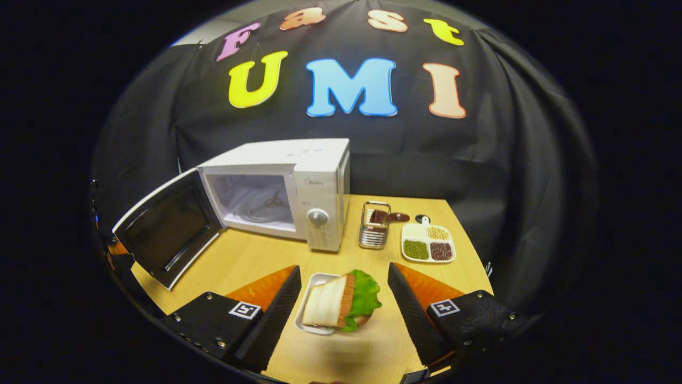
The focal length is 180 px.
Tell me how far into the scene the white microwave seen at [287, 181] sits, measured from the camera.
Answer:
33.2 cm.
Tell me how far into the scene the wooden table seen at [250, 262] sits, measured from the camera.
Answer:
36.5 cm.
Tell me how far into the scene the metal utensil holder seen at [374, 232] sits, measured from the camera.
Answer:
39.4 cm.
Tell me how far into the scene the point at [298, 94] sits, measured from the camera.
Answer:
52.3 cm.
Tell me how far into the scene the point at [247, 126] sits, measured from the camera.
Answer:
58.5 cm.
